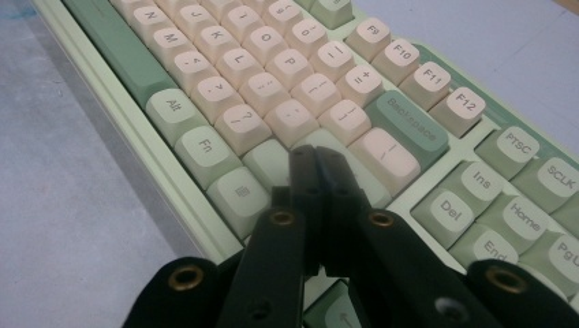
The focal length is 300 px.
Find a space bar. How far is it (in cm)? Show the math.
Location: (145, 78)
Opposite edges: (102, 56), (133, 33)
Apparent size = √((133 - 102)² + (56 - 33)²) = 39 px
Real size ≈ 1.7 cm
Depth = focal length · real size / apparent size = 300 · 1.7 / 39 = 13.1 cm
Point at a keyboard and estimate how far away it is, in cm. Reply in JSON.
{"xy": [230, 81], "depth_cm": 13.4}
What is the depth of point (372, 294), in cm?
6.5
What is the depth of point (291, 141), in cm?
12.1
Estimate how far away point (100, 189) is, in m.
0.126
